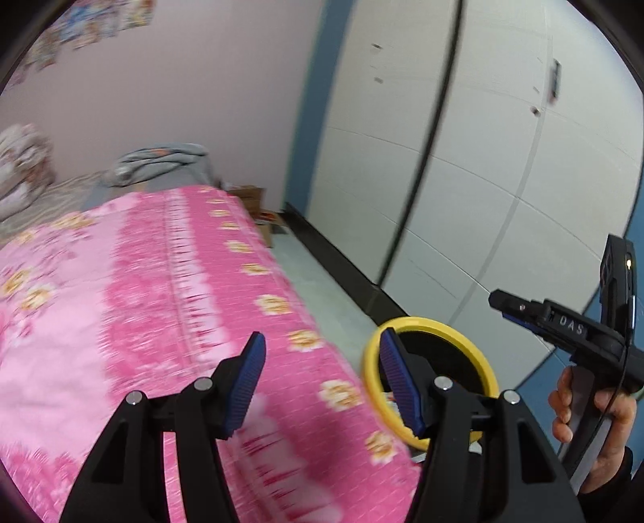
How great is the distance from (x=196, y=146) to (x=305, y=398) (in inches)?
59.80

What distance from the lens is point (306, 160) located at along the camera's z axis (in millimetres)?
1519

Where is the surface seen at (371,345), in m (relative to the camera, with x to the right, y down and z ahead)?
(0.079, 0.115, 0.381)

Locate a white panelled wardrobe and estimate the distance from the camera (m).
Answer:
[463,161], 0.672 m

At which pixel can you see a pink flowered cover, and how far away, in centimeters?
[141,302], 29.3 centimeters

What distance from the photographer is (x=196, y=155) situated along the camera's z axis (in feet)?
3.829

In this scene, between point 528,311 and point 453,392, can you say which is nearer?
point 453,392

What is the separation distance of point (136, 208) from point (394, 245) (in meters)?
0.965

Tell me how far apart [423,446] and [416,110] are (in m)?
1.039

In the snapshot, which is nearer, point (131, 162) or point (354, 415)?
point (354, 415)

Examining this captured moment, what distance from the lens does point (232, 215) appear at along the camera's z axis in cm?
59.1

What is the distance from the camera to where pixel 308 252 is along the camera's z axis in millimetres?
1671

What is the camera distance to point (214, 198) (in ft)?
2.184

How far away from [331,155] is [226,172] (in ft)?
2.504

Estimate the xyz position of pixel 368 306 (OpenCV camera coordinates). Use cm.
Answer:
(23.6, 16.3, 122.8)

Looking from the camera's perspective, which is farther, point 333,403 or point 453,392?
point 333,403

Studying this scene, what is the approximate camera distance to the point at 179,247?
0.427 m

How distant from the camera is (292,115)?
1503 millimetres

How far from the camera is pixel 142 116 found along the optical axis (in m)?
0.982
